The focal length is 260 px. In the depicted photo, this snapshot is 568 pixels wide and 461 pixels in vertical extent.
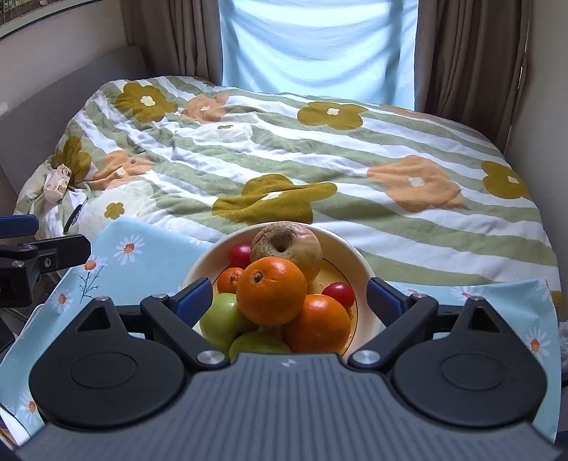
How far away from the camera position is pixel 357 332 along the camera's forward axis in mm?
227

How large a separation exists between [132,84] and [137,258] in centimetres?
112.6

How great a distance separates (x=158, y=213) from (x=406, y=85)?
1340 mm

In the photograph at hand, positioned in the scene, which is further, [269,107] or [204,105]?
[204,105]

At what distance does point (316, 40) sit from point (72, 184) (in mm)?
1347

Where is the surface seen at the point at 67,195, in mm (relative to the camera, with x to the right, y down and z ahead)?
(-820, -88, 732)

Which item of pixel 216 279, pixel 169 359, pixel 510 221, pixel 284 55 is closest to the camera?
pixel 169 359

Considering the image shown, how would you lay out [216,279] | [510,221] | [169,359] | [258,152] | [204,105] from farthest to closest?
[204,105] → [258,152] → [510,221] → [216,279] → [169,359]

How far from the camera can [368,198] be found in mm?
618

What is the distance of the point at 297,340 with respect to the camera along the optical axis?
19.8cm

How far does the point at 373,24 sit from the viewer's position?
1.022m

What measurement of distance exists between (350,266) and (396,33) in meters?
1.333

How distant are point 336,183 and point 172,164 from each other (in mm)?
557

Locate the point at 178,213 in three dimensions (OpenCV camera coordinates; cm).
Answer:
(-28.3, -1.4, 64.7)

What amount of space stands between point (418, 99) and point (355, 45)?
434 millimetres

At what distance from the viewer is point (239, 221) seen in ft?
1.976

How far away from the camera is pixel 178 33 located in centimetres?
112.3

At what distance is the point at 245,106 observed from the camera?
3.388 ft

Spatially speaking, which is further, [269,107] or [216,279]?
[269,107]

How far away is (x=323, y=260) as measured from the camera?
0.982 feet

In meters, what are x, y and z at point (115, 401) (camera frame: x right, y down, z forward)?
(-0.035, 0.037, 0.035)

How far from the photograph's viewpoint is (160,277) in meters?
0.300

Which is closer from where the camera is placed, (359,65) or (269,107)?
(269,107)
